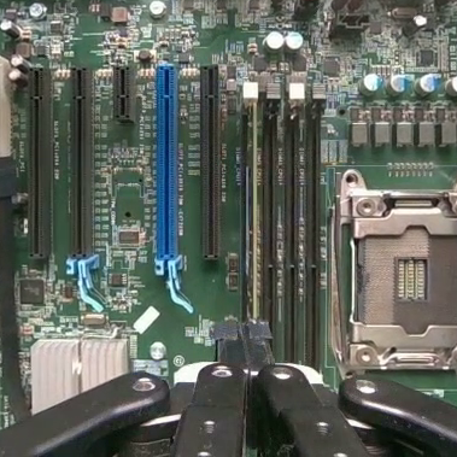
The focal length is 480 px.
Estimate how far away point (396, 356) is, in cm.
22.3
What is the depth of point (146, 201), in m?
0.231
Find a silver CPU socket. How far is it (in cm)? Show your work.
Location: (415, 312)
Opposite edges: (413, 369), (415, 190)
Apparent size = sqrt((415 - 413)^2 + (369 - 190)^2) = 179 px
Real size: about 8.5 cm
Depth = focal length * real size / apparent size = 480 * 8.5 / 179 = 22.8 cm
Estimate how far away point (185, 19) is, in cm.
23.1
